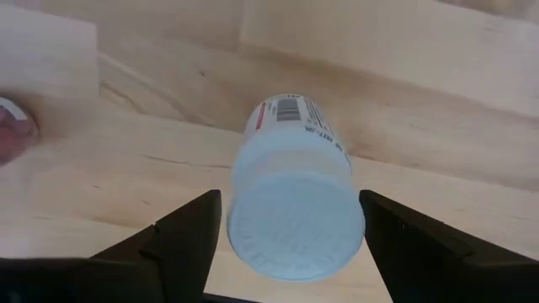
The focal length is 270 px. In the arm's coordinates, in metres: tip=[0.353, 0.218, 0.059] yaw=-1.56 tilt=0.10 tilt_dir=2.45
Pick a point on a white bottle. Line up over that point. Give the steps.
White bottle: at (296, 226)
Spot straight below the gripper: (292, 199)
Error right in the image ≈ 0.000 m
Error up in the image ≈ 0.007 m (as if seen from straight overhead; perspective puts the point's pixel below the landing spot)
Image right, in the arm's axes = (cos(yaw), sin(yaw)) = (cos(-1.56), sin(-1.56)) = (0.011, -1.000)
Image up, in the arm's axes = (-sin(yaw), cos(yaw)) = (1.000, 0.011)
Move = error right * image right + error up * image up = 0.000 * (0.011, -1.000) + 0.007 * (1.000, 0.011) = (0.007, 0.000) m
New position = tip + move = (0.353, 0.218) + (0.007, 0.000) = (0.360, 0.218) m
Distance to move = sqrt(0.007^2 + 0.000^2) = 0.007 m
Lined up already (within 0.02 m)? 0.007 < 0.02, so yes
